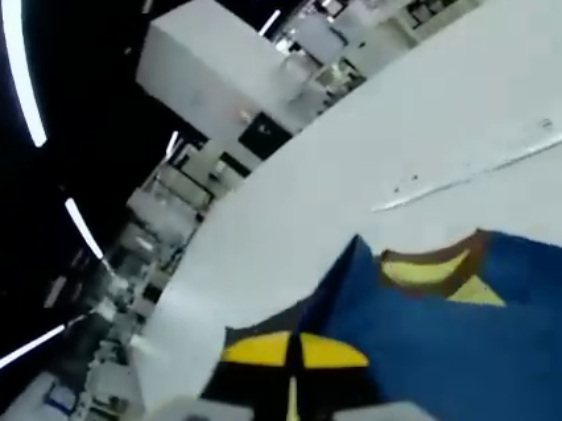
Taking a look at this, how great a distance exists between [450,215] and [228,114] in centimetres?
283.1

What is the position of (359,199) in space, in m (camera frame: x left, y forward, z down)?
(-0.128, 0.439, -0.017)

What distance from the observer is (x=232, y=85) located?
2.470m

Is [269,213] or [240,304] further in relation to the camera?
[269,213]

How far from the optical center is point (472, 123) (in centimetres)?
30.2

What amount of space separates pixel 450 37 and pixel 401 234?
1.840 ft

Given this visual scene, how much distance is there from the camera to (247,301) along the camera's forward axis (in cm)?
54.8

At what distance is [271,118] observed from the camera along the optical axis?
8.346 ft

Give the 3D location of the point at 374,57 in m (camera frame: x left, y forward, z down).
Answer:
(-0.708, 1.802, -1.171)

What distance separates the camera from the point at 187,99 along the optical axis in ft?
9.353

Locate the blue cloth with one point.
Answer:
(513, 366)

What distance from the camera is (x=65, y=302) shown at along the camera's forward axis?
450.0 centimetres

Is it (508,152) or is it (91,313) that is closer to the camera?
(508,152)

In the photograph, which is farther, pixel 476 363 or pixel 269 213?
pixel 269 213

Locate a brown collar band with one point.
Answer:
(434, 259)

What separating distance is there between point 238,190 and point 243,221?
1.680 ft

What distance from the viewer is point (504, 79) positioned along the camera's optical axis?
0.275 meters

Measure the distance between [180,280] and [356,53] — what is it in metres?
1.981

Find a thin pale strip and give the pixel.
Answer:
[479,172]

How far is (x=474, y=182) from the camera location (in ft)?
0.838
